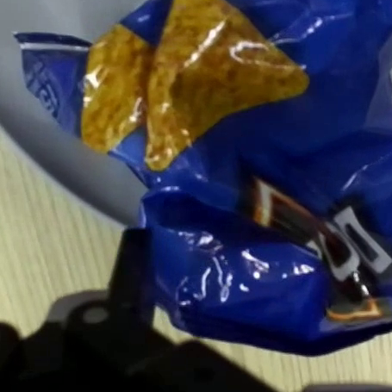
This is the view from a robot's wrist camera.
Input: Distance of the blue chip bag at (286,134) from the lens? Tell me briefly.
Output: Its depth is about 16.5cm.
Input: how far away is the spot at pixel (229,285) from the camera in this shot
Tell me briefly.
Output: About 17.3cm.
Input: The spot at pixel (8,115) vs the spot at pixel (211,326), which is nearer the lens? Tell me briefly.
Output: The spot at pixel (211,326) is the nearer one.
